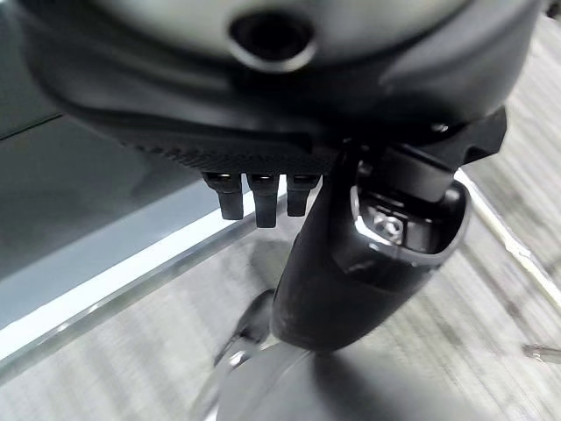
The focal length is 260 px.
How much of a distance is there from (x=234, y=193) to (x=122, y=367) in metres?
0.563

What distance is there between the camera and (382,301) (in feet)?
0.209

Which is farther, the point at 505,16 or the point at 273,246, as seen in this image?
the point at 273,246

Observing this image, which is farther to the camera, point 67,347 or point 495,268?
point 495,268

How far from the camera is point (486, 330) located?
654mm

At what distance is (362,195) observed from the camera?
59 millimetres

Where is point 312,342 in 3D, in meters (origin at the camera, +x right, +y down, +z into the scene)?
(0.007, 0.041, 0.091)

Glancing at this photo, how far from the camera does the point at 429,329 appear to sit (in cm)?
62.9

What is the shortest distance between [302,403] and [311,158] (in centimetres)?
7.2

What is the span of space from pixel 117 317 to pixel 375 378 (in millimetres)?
580

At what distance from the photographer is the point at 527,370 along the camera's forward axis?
64.8 cm

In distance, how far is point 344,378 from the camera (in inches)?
3.35

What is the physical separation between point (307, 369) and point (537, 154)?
1.100 meters

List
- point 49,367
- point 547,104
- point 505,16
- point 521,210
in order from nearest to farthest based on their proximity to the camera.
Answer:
point 505,16 < point 49,367 < point 521,210 < point 547,104

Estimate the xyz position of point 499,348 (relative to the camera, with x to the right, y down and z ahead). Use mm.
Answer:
(502, 309, 649)

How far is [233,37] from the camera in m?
0.045

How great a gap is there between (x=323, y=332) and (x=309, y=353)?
18 mm

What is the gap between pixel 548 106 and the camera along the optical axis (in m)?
0.901

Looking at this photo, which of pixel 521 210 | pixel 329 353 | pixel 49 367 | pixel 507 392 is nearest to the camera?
pixel 329 353

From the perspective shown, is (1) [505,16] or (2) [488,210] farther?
(2) [488,210]

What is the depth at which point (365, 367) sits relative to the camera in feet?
0.284

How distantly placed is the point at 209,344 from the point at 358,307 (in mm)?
559

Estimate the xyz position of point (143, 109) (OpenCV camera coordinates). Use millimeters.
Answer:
(-31, -23, 55)
